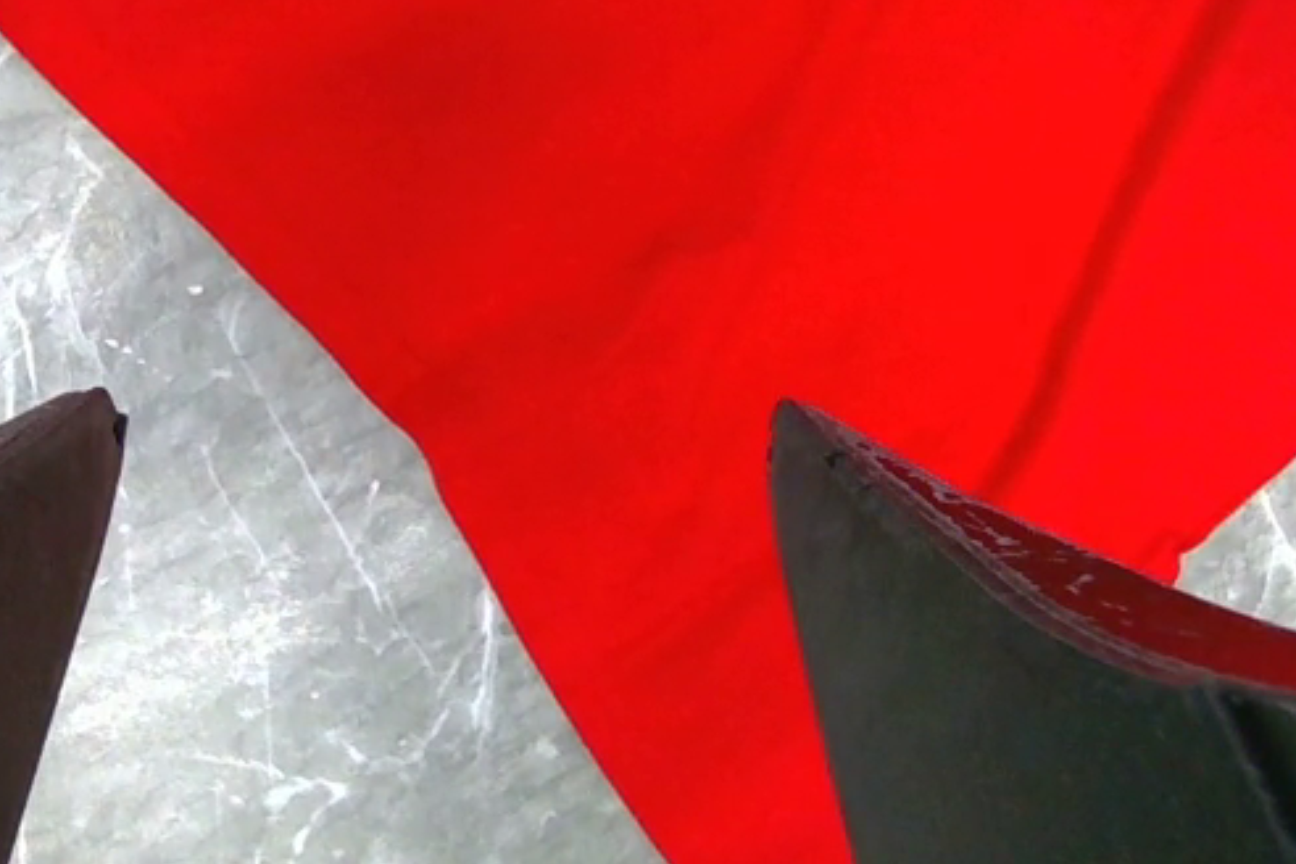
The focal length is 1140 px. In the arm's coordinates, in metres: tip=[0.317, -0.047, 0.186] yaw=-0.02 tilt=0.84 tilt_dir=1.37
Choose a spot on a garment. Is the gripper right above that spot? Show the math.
Garment: pixel (918, 40)
Where the gripper would land: (345, 312)
Offset right in the picture ≈ 0.171 m
Offset up in the picture ≈ 0.082 m
Picture right, in the arm's axes = (cos(yaw), sin(yaw)) = (cos(-0.02), sin(-0.02)) = (1.000, -0.020)
Picture up, in the arm's axes = (-sin(yaw), cos(yaw)) = (0.020, 1.000)
Move = offset right · picture right + offset up · picture up = 0.171 · (1.000, -0.020) + 0.082 · (0.020, 1.000) = (0.173, 0.079) m
New position = tip + move = (0.317, -0.047) + (0.173, 0.079) = (0.490, 0.032) m
Distance to move = √(0.173² + 0.079²) = 0.190 m
Lined up (within 0.02 m)? 0.190 ≥ 0.02, so no
